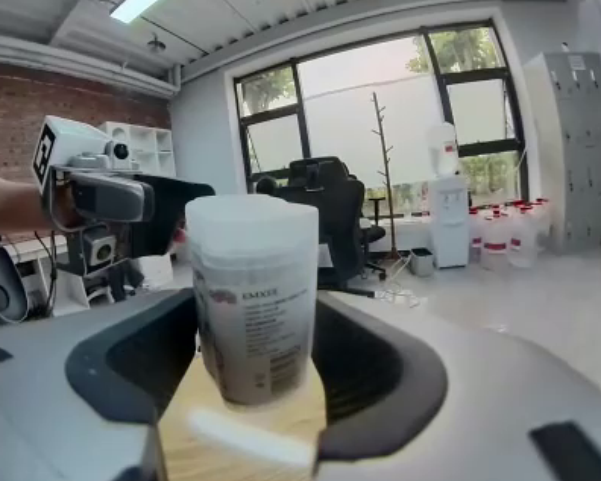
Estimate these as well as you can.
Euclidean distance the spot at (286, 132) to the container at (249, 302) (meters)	3.1
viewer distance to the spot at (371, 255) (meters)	2.7
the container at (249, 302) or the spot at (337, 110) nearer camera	container at (249, 302)
